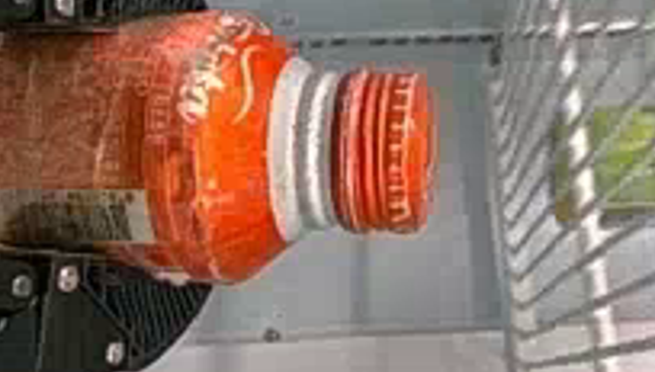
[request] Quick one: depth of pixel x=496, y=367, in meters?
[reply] roughly 0.419 meters
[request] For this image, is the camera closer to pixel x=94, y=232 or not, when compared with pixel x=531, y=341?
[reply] yep
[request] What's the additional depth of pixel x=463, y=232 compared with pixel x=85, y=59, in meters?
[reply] roughly 0.308 meters
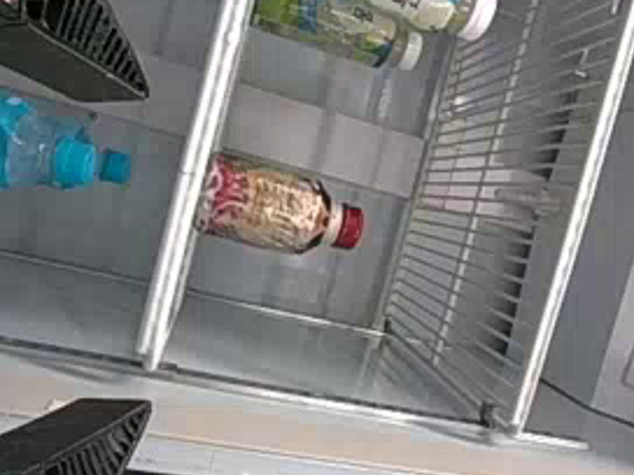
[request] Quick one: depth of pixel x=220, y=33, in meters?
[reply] roughly 0.315 meters
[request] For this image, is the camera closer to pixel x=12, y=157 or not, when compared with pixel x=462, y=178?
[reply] yep
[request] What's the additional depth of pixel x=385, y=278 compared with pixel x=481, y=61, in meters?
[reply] roughly 0.118 meters
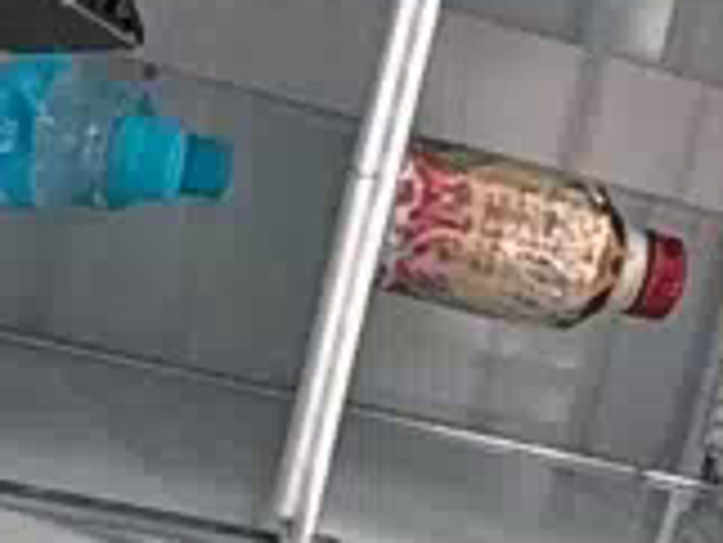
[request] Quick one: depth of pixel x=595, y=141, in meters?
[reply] roughly 0.663 meters
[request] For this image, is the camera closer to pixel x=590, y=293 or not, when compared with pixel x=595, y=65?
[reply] yep
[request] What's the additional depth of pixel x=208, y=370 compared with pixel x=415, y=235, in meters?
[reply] roughly 0.307 meters
